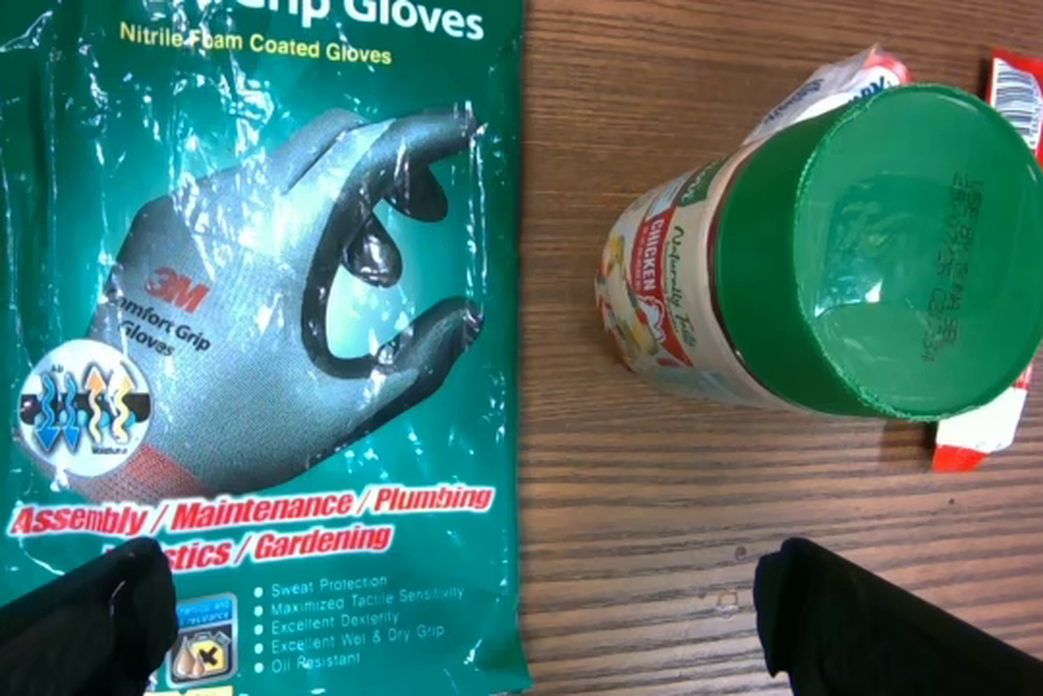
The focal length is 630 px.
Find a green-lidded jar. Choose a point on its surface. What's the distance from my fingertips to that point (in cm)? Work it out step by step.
Where the fingertips would meet: at (468, 571), depth ~ 9.5 cm
Green-lidded jar: at (827, 271), depth ~ 11.6 cm
Ahead = object depth - fingertip depth = 11.6 - 9.5 = 2.1 cm
Right of the fingertips ~ 6.7 cm
Down from the fingertips ~ -4.8 cm
Straight-line distance = sqrt(ahead**2 + right**2 + down**2) = sqrt(2.1**2 + 6.7**2 + (-4.8)**2) = 8.5 cm
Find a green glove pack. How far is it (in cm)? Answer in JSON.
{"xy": [252, 153], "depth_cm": 15.5}
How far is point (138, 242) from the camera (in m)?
0.150
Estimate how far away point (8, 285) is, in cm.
14.4
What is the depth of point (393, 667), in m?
0.163
